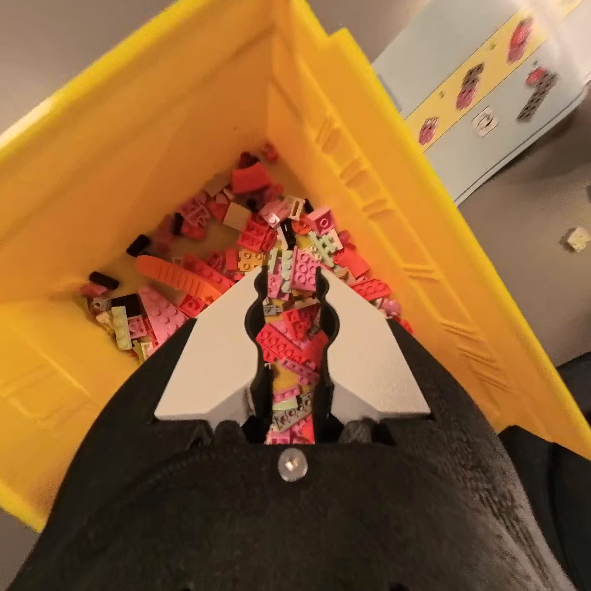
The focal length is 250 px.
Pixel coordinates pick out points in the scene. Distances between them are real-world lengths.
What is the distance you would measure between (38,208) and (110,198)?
0.029 m

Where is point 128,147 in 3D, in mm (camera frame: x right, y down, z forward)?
(-73, -65, 108)

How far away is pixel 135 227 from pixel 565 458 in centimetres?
43.3

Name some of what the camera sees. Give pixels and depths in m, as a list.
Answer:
- small pale brick [578,239]: 0.229 m
- pale green plate [285,262]: 0.188 m
- pink plate [305,267]: 0.187 m
- yellow bin [153,134]: 0.111 m
- open booklet [499,92]: 0.186 m

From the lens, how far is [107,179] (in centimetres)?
11.5

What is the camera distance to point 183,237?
7.20 inches

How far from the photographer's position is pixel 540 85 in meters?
0.184

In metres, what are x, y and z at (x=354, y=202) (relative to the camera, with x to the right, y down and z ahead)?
(0.036, -0.057, 0.150)

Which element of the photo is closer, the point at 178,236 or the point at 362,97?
the point at 362,97

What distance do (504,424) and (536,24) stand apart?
284mm

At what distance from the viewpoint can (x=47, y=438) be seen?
11.3cm

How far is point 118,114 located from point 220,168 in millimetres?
83

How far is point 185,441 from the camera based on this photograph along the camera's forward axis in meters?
0.057

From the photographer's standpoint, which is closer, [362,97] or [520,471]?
[362,97]

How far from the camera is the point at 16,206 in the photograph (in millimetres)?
96

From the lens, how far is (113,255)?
171 millimetres

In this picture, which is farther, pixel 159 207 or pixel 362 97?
pixel 159 207

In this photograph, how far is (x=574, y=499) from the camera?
23.1cm
